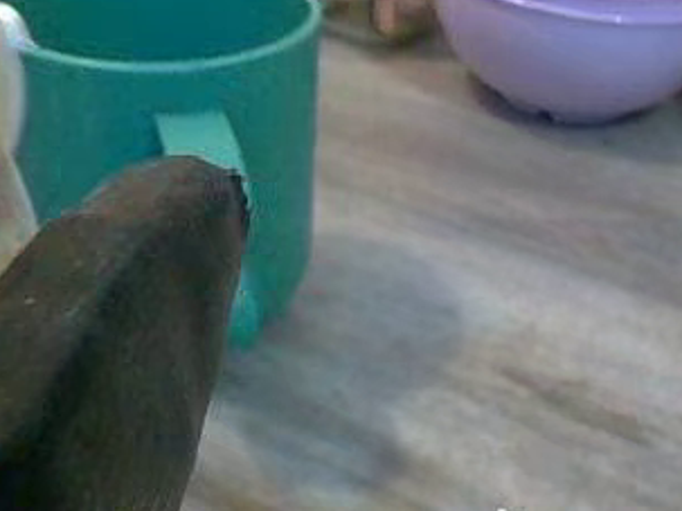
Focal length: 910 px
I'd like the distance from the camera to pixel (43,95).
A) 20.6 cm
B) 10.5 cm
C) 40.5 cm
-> A
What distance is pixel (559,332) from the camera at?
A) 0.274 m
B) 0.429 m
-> A
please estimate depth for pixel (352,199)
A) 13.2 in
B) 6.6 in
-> A
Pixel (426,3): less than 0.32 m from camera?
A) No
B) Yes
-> A
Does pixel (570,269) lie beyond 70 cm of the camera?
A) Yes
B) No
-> B
